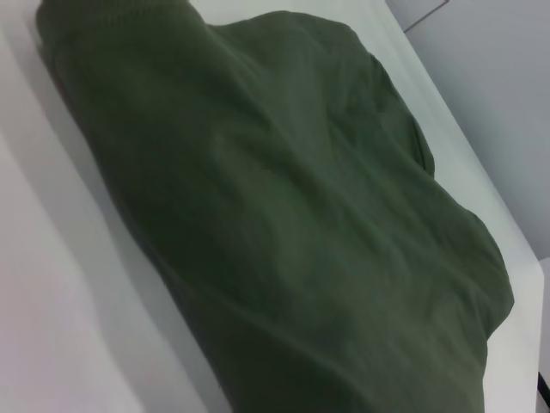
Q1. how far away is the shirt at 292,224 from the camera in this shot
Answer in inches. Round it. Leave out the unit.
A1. 8

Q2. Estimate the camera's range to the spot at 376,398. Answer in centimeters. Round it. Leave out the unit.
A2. 20

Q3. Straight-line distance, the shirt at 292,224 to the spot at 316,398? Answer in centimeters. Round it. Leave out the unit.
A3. 7

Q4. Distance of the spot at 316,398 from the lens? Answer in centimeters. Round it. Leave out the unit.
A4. 19

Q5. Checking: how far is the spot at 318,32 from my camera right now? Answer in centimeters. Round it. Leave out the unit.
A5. 33

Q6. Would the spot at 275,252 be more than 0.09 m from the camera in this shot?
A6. yes

